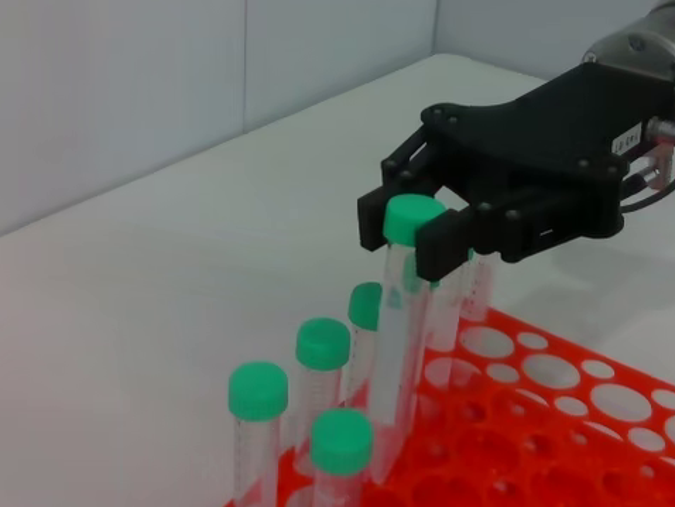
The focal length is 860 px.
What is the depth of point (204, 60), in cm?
71.0
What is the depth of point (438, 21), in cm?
106.5
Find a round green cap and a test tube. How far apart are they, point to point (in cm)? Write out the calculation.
Round green cap: at (341, 432), depth ~ 28.7 cm
Test tube: at (259, 386), depth ~ 30.2 cm
Offset across the image ~ 3.2 cm
Depth offset = 30.2 - 28.7 = 1.5 cm
Straight-line distance = sqrt(offset across the image**2 + depth offset**2) = sqrt(3.2**2 + 1.5**2) = 3.5 cm
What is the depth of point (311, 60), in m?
0.849
